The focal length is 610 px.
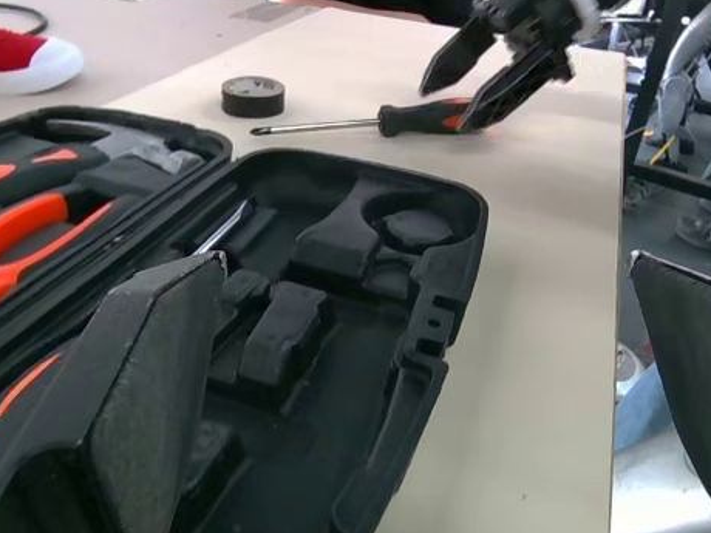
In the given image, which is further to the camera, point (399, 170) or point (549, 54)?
point (549, 54)

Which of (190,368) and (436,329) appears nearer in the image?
(190,368)

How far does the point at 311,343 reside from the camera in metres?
0.232

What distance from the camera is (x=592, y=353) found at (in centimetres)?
25.8

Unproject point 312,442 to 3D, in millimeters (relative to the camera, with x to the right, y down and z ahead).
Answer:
(-14, 57, 201)

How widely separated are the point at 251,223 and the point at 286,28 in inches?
19.73

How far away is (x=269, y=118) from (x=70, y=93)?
17.3 centimetres

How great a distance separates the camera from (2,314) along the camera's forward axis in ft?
0.720

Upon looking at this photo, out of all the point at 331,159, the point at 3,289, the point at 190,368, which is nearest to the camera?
the point at 190,368

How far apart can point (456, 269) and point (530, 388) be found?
2.25 inches

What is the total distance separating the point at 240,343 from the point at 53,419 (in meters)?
0.174

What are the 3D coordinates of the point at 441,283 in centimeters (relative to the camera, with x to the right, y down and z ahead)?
(3.5, 0.7, 25.0)

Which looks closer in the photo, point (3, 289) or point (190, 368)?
point (190, 368)

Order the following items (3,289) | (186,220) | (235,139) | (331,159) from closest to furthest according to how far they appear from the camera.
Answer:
(3,289) → (186,220) → (331,159) → (235,139)

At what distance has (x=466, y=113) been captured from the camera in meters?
0.431

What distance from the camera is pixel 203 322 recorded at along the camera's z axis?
0.314 feet

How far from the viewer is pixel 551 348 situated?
26.0 cm

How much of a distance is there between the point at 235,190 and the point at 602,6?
26.0 centimetres

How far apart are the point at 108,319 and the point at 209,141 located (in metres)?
0.307

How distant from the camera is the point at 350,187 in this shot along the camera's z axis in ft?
1.104

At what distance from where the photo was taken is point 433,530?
0.187m

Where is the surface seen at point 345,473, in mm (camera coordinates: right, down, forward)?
(-3, 64, 191)

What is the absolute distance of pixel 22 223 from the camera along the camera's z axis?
0.281m
